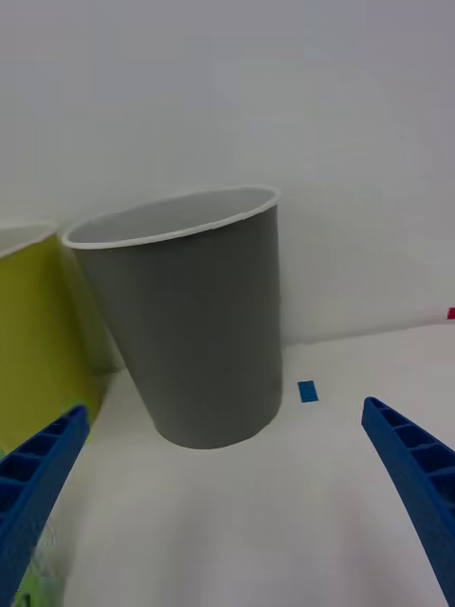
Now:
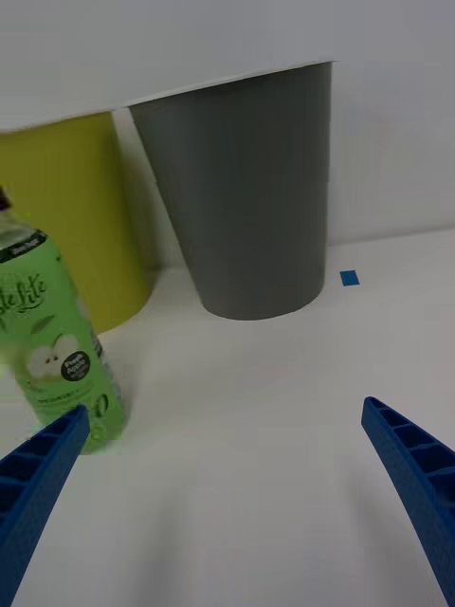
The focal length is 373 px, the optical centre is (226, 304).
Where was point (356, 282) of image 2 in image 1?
[315, 397]
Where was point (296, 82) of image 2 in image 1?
[243, 234]
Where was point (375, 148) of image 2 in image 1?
[325, 258]
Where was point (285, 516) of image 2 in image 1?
out of view
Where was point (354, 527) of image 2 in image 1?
out of view
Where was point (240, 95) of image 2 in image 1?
[186, 250]
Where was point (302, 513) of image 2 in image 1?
out of view
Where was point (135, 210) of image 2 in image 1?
[86, 317]
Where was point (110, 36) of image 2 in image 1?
[58, 159]
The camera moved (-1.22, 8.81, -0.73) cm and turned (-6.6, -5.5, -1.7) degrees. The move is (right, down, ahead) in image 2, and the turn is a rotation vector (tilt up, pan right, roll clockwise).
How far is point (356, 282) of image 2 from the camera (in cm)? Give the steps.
In image 1: (315, 397)
Lens distortion: small
With the camera's turn undone = (315, 397) rotated by (6.6, 5.5, 1.7) degrees = (349, 357)
Shift in y = 357 − 282 = 75 px
Pixels from centre = 357 − 304 = 53 px
Depth = (focal length × move down − pixels from centre × move ahead) / shift = (373 × 8.81 − 53 × (-0.73)) / 75 = (3286.13 − (-38.69)) / 75 = 3324.82 / 75 = 44.3 cm
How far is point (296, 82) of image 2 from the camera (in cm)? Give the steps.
In image 1: (243, 234)
Lens distortion: small
With the camera's turn undone = (243, 234) rotated by (6.6, 5.5, 1.7) degrees = (283, 189)
Shift in y = 189 − 82 = 107 px
Pixels from centre = 189 − 304 = -115 px
Depth = (focal length × move down − pixels from centre × move ahead) / shift = (373 × 8.81 − (-115) × (-0.73)) / 107 = (3286.13 − 83.95) / 107 = 3202.18 / 107 = 29.9 cm
